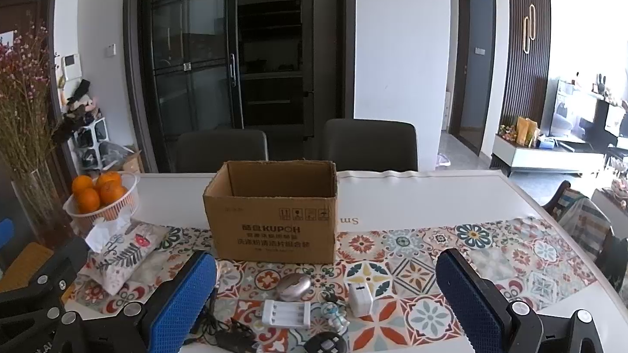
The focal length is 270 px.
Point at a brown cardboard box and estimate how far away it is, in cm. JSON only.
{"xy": [269, 212], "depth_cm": 43.1}
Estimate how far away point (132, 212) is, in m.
0.61
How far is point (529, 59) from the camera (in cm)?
202.6
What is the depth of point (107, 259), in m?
0.37
